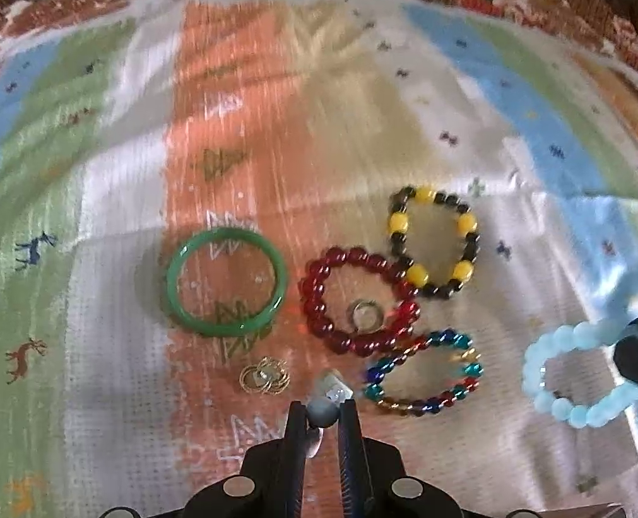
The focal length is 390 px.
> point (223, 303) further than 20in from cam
no
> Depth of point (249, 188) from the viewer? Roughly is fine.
I'd say 11in.
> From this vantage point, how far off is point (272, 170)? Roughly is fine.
It's roughly 11in from the lens.
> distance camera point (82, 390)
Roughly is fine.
7in or so.
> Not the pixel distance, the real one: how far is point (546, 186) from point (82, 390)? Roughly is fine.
Roughly 15in.
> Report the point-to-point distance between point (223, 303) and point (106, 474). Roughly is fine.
Best guess: 5in.
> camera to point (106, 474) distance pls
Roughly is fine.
Roughly 6in from the viewpoint.
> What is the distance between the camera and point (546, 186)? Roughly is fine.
Close to 12in.
